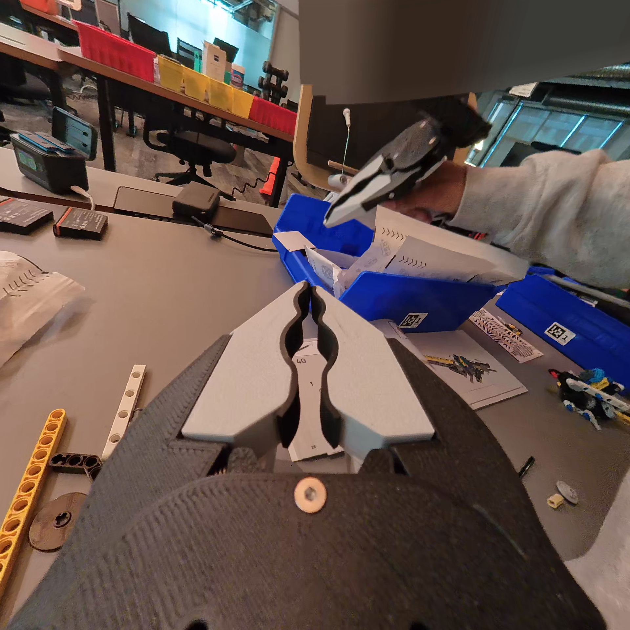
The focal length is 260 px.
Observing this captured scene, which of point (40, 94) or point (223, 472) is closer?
point (223, 472)

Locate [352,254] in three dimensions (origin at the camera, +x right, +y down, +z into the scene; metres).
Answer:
(0.070, -0.113, 0.498)

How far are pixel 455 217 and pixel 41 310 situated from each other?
42.1 centimetres

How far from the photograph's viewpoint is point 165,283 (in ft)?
0.983

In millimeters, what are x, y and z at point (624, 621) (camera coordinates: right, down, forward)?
(181, 180, 155)

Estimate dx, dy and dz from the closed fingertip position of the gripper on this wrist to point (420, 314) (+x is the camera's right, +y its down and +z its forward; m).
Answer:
(0.143, 0.014, 0.208)

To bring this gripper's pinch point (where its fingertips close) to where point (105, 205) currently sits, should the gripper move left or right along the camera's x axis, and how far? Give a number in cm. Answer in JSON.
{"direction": "left", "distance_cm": 30.3}

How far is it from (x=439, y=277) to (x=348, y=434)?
0.945ft

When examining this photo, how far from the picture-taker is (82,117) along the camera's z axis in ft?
9.790

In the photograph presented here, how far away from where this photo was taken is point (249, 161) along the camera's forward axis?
4.234 metres

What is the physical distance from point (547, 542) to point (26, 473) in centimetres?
21.6

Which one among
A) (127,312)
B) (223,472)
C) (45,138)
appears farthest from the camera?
(45,138)

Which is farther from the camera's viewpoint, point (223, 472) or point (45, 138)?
point (45, 138)

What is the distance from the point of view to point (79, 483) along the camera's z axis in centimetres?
14.7

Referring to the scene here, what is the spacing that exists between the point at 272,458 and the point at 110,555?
157mm

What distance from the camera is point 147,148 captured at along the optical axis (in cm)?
295.3

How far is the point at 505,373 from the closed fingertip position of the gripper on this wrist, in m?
0.387

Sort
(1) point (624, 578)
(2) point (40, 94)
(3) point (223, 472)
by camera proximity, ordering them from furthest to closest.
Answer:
(2) point (40, 94), (1) point (624, 578), (3) point (223, 472)

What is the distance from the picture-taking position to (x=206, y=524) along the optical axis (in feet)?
0.151

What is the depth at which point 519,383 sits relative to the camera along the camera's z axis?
0.385m

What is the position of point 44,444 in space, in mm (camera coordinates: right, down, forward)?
(-155, 74, 152)

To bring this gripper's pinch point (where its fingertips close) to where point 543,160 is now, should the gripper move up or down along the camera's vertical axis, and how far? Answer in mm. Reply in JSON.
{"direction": "up", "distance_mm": 156}

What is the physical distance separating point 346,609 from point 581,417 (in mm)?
520

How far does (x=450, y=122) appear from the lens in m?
0.256

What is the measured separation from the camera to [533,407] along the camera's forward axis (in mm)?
359

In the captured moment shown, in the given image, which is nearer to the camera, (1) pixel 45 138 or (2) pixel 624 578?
(2) pixel 624 578

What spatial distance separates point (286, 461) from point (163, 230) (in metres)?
0.362
